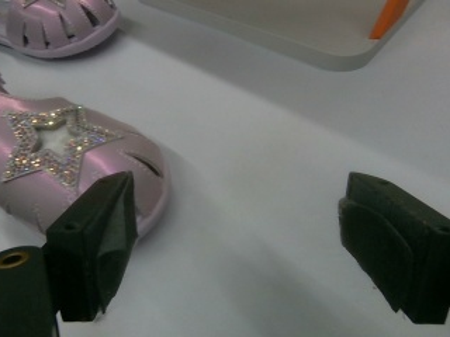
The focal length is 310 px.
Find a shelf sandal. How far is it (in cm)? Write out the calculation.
Pixel: (27, 149)
Endpoints: (2, 206), (52, 98)
Apparent size = sqrt((52 - 2)^2 + (206 - 98)^2) = 119 px
Physical size ≈ 5.3 cm
Depth = focal length * physical size / apparent size = 310 * 5.3 / 119 = 13.8 cm
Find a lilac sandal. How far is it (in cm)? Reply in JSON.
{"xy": [49, 28], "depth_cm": 23.2}
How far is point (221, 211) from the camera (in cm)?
15.9
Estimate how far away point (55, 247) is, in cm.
6.4
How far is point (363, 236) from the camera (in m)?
0.086
